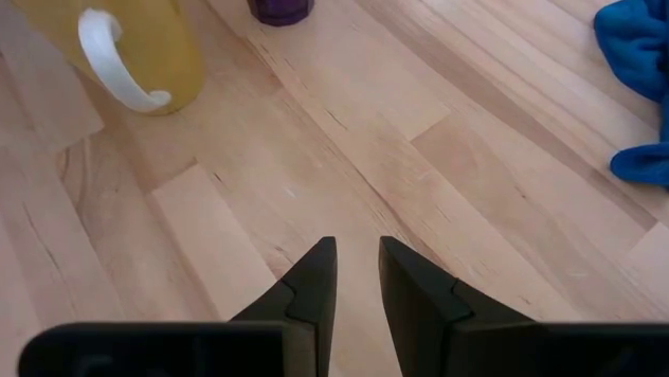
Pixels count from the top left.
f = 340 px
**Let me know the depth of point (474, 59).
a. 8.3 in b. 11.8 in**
b. 11.8 in

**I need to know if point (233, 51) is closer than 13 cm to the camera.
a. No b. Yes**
a. No

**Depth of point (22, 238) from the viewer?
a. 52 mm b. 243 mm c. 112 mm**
b. 243 mm

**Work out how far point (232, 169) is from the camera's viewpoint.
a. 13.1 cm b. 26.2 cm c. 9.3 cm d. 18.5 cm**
b. 26.2 cm

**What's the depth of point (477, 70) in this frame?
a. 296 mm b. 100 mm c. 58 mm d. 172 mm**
a. 296 mm

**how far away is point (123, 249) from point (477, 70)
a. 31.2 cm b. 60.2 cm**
a. 31.2 cm

